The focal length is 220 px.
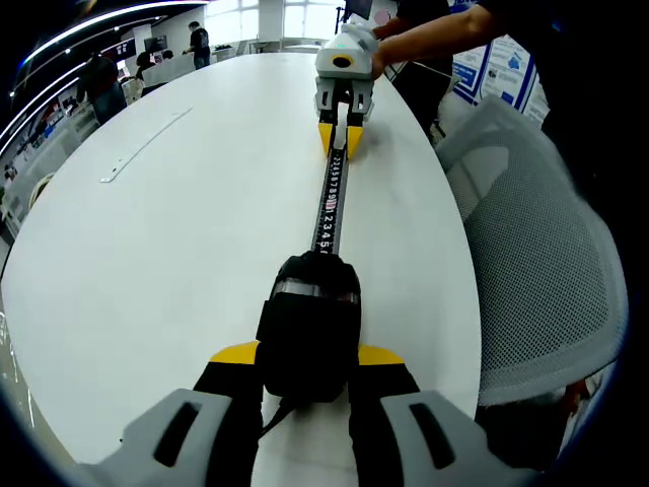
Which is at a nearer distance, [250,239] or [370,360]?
[370,360]

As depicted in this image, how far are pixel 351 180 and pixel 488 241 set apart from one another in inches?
8.54

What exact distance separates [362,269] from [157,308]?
0.193 metres

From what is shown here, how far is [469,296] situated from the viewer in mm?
184

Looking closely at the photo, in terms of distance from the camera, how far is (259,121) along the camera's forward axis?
13.58 inches

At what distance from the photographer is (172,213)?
209 millimetres

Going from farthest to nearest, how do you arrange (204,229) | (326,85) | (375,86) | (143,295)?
1. (375,86)
2. (326,85)
3. (204,229)
4. (143,295)

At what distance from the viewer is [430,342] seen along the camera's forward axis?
0.517 ft

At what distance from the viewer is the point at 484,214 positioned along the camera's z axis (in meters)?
0.266

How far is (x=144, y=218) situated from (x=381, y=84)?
2.969 feet

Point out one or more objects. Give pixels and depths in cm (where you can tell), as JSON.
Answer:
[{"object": "mesh-backed office chair", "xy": [537, 255]}, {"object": "black tape measure case", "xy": [309, 325], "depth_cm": 8.0}]

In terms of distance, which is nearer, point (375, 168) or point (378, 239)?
point (378, 239)

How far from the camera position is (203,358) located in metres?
0.135

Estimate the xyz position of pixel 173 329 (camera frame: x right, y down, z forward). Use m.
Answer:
(-0.120, 0.068, 0.143)

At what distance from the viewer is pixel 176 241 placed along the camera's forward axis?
18.9 centimetres

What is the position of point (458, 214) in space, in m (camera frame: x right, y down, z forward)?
(0.200, -0.047, 0.251)

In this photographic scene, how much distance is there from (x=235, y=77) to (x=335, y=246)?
2.777ft

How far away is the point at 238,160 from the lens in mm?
268
